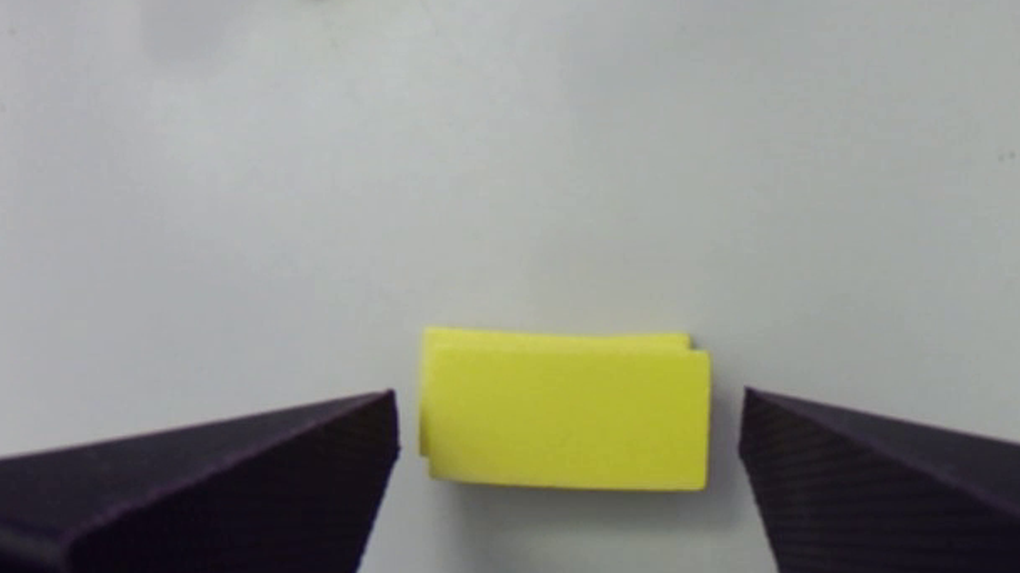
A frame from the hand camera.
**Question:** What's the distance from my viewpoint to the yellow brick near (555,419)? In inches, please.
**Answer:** Estimated at 4.6 inches.

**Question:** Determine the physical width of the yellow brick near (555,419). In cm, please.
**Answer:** Probably around 2.2 centimetres.

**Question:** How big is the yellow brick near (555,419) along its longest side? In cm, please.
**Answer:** Best guess, 4.5 centimetres.

